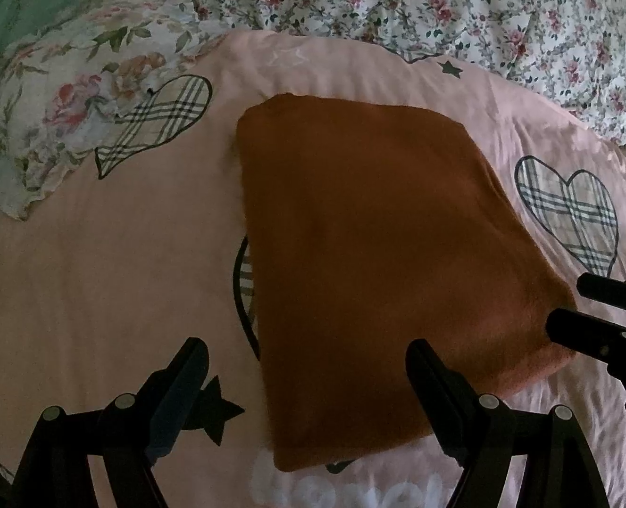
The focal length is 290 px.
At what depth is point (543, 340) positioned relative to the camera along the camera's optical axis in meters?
0.160

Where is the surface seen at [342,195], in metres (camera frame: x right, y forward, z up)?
(0.021, 0.207, 0.042)

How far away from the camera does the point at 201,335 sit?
18.8cm

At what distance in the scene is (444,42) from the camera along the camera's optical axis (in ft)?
1.133

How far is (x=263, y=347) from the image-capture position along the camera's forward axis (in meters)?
0.161

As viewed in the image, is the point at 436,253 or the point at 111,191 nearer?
the point at 436,253

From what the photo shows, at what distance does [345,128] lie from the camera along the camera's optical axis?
0.805 feet

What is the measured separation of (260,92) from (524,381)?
39.3 cm

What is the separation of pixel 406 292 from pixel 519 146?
316 mm

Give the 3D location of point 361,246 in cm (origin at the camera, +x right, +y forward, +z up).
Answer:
(3.2, 18.9, 0.5)

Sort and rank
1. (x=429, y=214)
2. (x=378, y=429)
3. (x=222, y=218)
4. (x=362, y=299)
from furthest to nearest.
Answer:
(x=222, y=218) → (x=429, y=214) → (x=362, y=299) → (x=378, y=429)

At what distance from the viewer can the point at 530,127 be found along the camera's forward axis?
12.78 inches

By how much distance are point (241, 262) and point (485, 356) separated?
189mm

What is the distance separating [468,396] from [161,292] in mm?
210

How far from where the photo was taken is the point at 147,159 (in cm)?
27.5

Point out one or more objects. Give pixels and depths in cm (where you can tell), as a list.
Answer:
- floral pillow [72, 107]
- rust-orange garment [374, 248]: 18.8 cm
- pink bedsheet [91, 286]: 19.7 cm

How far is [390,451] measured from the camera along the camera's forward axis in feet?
0.501

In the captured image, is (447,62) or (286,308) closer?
(286,308)
